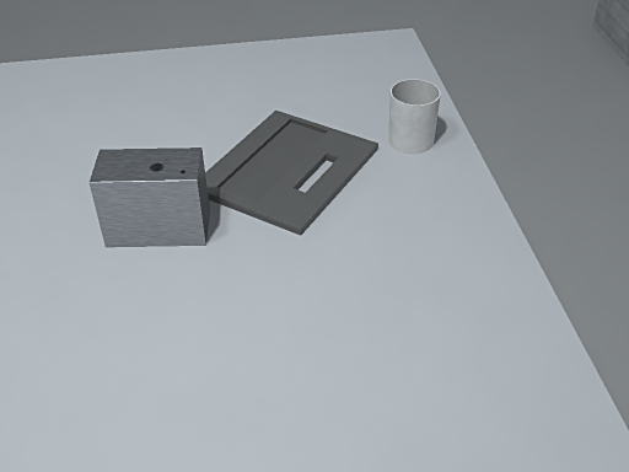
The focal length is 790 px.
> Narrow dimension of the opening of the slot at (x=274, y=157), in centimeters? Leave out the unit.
4.6
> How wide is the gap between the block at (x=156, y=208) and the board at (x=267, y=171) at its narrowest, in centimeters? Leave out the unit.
1.3
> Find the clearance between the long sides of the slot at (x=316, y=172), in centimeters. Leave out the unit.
1.4
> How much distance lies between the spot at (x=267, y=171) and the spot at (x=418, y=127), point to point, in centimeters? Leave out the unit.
15.4
